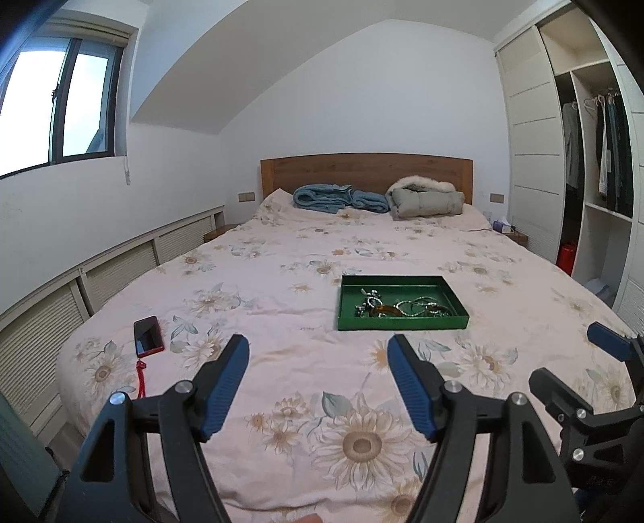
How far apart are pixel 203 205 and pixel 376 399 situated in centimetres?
209.3

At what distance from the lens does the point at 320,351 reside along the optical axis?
18.10 inches

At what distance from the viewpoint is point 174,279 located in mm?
783

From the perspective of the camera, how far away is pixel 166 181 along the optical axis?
145.1 centimetres

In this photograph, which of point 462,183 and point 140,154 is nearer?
point 140,154

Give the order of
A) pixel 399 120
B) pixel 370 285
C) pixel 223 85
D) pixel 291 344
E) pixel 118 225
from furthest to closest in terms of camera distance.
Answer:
pixel 399 120, pixel 223 85, pixel 118 225, pixel 370 285, pixel 291 344

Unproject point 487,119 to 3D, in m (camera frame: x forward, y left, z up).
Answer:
(1.556, -1.547, 1.393)

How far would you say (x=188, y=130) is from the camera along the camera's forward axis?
1.563 meters

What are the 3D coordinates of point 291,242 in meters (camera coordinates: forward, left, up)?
(1.200, 0.134, 0.141)

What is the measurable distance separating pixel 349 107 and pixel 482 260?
168.3cm

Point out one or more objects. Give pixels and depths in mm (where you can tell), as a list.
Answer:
- red phone (148, 336): 498 mm
- open wardrobe (596, 161)
- green tray (403, 323): 496 mm
- grey jacket (427, 199): 1489 mm
- blue blanket (334, 197): 1713 mm
- red strap (141, 380): 370 mm

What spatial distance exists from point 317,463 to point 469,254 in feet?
3.247

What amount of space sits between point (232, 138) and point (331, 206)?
1249 mm

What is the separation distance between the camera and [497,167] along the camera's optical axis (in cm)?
170.4

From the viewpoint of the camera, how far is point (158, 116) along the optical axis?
3.756ft

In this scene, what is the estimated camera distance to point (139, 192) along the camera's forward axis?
1.207 m

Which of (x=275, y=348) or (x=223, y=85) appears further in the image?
(x=223, y=85)

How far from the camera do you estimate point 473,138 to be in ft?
5.437
